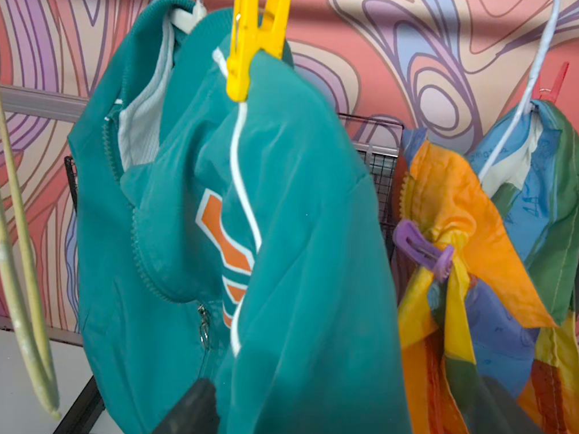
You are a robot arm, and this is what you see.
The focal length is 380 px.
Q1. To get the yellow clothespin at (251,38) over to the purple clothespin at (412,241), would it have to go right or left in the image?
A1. right

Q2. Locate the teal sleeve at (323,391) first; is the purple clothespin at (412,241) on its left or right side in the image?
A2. right

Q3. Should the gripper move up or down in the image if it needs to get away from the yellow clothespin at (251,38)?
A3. down

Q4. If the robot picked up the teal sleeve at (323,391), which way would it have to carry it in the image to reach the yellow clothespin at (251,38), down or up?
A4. up

